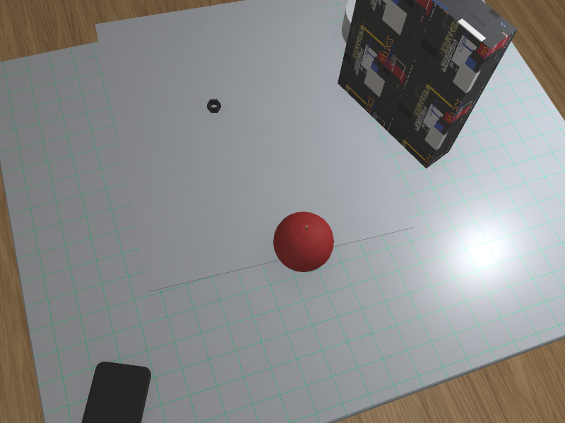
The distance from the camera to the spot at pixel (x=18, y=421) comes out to 1328 millimetres.
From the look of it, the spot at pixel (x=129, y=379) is 767 millimetres from the camera.
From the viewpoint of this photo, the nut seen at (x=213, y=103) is 977 millimetres away.
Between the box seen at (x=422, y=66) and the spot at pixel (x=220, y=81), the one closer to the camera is the box seen at (x=422, y=66).
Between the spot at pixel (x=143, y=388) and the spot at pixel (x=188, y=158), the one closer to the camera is the spot at pixel (x=143, y=388).
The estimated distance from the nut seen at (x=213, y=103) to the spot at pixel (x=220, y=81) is 49 millimetres.
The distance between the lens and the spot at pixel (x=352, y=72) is 964 millimetres.
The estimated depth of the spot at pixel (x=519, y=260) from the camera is 889 millimetres.
